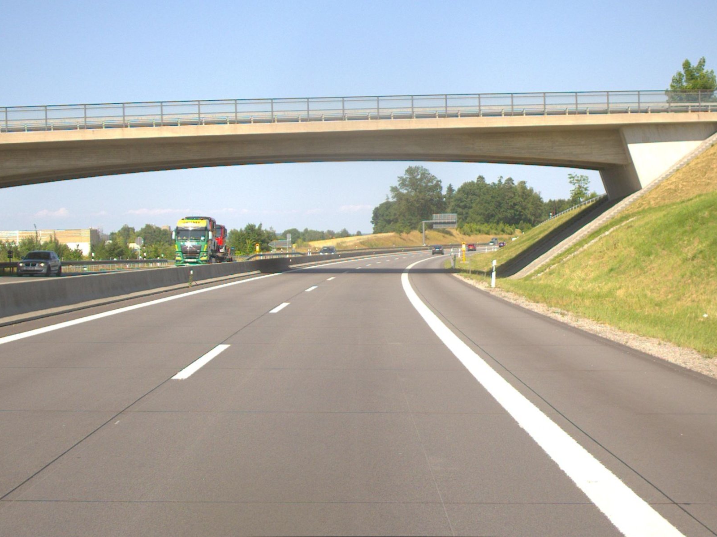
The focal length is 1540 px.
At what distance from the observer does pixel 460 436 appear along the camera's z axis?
12311 millimetres

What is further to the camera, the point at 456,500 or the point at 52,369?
the point at 52,369

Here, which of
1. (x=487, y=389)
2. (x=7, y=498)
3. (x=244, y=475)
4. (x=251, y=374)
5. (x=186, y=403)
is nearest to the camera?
(x=7, y=498)

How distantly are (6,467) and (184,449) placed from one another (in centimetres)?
150

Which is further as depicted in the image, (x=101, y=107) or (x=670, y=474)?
(x=101, y=107)

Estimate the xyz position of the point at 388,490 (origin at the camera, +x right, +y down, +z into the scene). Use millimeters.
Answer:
(184, 1375, 9553)

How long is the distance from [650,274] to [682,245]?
1.90 meters

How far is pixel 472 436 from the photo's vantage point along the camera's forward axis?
40.3ft

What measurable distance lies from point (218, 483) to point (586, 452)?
3035 mm

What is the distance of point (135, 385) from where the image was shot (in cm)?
1643

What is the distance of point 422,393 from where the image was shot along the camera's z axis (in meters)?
15.9

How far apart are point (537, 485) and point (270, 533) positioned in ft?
7.66

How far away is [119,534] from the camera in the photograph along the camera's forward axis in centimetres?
817

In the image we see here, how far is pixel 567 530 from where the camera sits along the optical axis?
27.2 ft

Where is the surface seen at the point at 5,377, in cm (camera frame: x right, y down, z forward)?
(-397, 122, 1729)

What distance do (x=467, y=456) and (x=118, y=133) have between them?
68.6 m

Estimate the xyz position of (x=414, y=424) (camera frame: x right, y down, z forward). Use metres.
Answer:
(0.48, 1.32, 13.13)

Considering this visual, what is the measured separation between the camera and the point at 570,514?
348 inches

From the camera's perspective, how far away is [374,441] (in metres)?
11.9

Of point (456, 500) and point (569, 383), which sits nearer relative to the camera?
point (456, 500)

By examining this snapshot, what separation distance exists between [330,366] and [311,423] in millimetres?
6008

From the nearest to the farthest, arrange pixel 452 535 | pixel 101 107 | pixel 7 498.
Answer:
pixel 452 535 < pixel 7 498 < pixel 101 107

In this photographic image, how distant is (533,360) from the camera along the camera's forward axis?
67.0 ft
